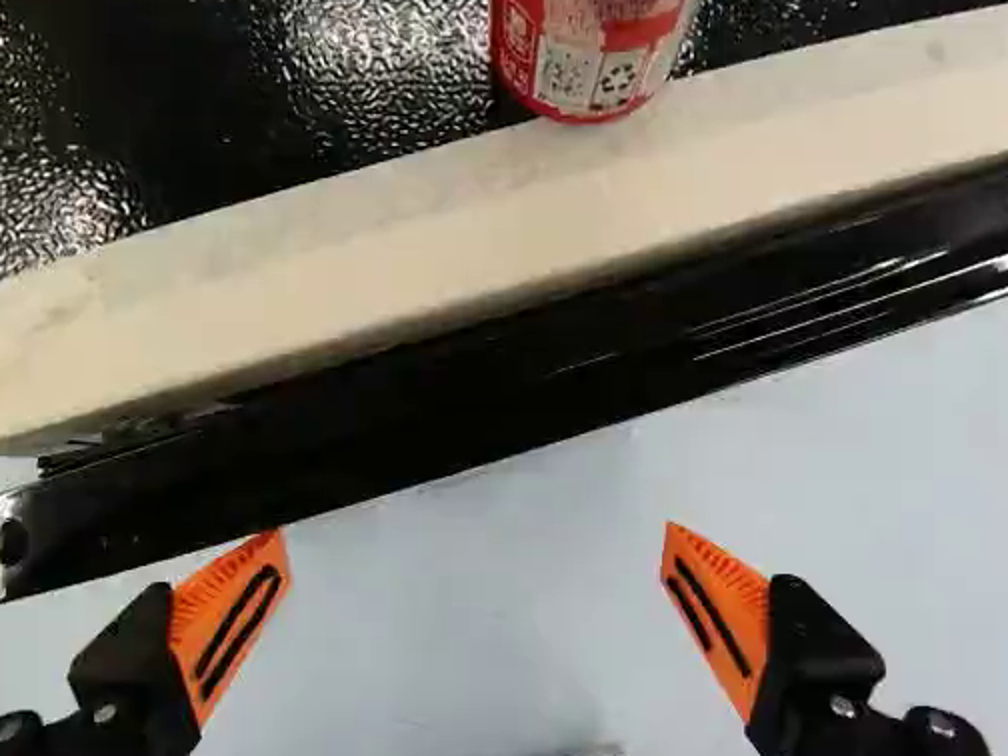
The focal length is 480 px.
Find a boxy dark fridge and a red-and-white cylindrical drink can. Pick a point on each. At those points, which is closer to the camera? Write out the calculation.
Boxy dark fridge: pixel (195, 85), depth ≈ 16.1 cm
Red-and-white cylindrical drink can: pixel (599, 25), depth ≈ 11.6 cm
Depths: 11.6 < 16.1
Closer: red-and-white cylindrical drink can
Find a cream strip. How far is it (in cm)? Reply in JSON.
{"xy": [415, 235], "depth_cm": 14.9}
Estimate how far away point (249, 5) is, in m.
0.165
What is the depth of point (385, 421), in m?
0.155
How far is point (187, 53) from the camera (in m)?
0.162
